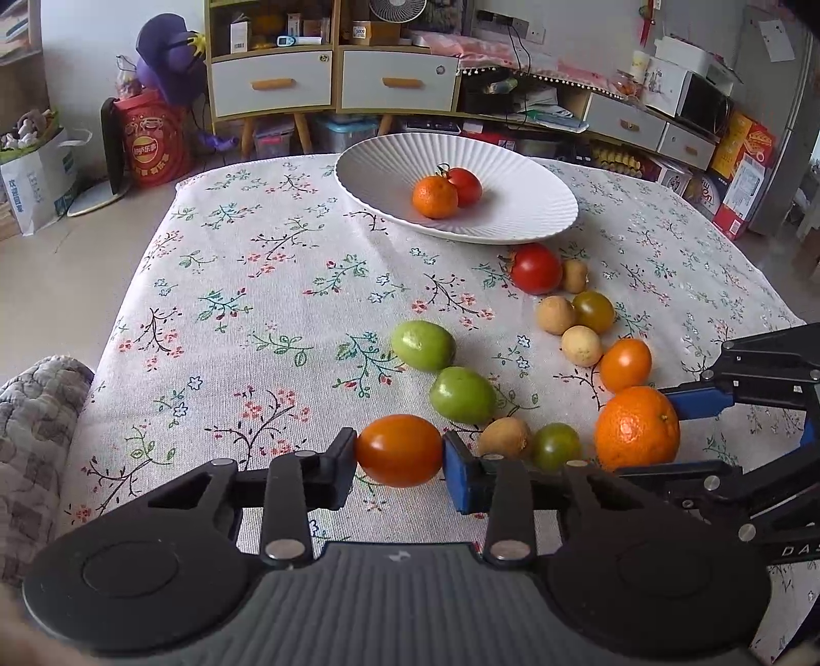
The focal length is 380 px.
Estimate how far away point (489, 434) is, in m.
0.171
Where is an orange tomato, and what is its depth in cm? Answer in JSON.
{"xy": [624, 366], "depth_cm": 19.8}
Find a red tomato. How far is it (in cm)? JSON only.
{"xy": [400, 449], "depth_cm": 14.1}
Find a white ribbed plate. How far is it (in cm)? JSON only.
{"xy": [525, 204], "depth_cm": 31.9}
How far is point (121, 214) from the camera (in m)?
0.918
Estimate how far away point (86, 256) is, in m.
0.786
